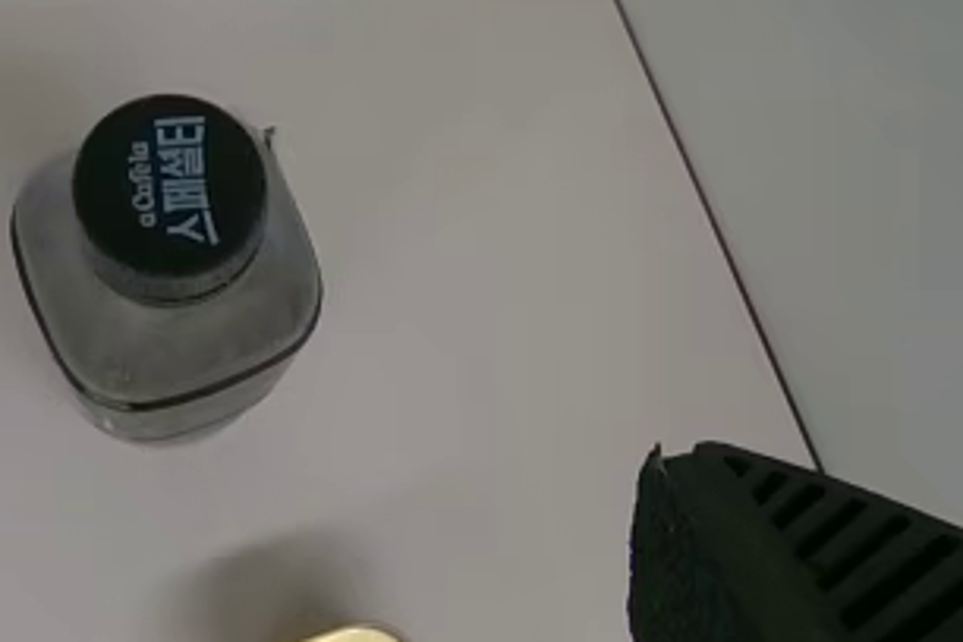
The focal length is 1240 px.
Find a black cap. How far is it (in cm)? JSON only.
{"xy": [165, 177], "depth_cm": 24.4}
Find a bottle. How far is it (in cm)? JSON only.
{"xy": [165, 262], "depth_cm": 24.1}
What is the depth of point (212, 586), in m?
0.39
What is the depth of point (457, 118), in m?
0.43
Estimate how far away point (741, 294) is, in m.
0.43
